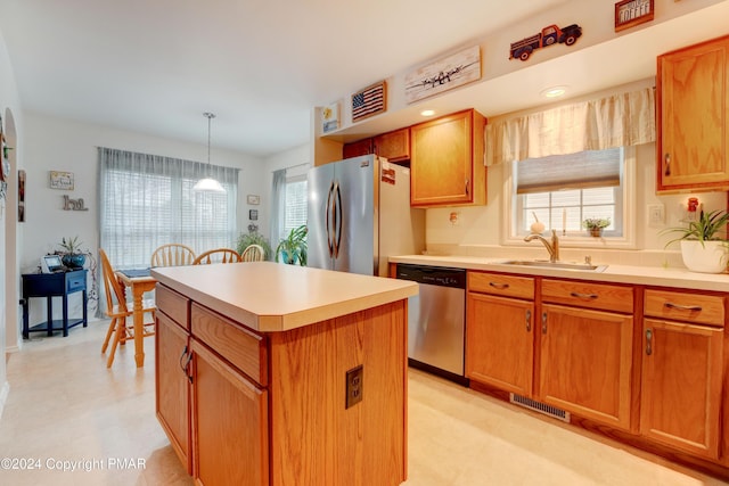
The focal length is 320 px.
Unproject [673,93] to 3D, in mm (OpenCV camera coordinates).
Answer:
(1628, -785, 1704)

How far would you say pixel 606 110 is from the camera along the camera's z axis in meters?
2.13

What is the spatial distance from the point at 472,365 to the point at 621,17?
2.12m

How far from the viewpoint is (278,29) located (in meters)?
2.08

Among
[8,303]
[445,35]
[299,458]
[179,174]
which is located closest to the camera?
[299,458]

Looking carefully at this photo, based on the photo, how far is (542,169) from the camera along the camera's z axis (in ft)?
8.36

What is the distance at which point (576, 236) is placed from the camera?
7.83ft

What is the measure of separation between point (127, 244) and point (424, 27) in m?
4.27

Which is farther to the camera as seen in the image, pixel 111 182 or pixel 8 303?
pixel 111 182

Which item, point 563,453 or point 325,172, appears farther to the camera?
point 325,172

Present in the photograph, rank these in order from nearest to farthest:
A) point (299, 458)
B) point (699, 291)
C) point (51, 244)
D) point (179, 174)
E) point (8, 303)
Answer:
point (299, 458), point (699, 291), point (8, 303), point (51, 244), point (179, 174)

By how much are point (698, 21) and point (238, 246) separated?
206 inches

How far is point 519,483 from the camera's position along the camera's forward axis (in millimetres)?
1437

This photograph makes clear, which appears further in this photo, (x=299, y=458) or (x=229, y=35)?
(x=229, y=35)

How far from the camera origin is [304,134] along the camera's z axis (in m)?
4.35

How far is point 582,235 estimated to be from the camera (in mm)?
2371

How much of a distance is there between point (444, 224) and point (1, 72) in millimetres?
3436

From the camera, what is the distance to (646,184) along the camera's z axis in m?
2.08

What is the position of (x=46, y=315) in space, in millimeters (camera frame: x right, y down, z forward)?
(-3549, 813, 3609)

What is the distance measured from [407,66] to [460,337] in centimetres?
208

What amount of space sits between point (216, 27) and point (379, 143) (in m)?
1.61

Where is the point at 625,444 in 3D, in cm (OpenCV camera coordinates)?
(137, 106, 170)

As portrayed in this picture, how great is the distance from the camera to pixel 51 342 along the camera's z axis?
3174 mm
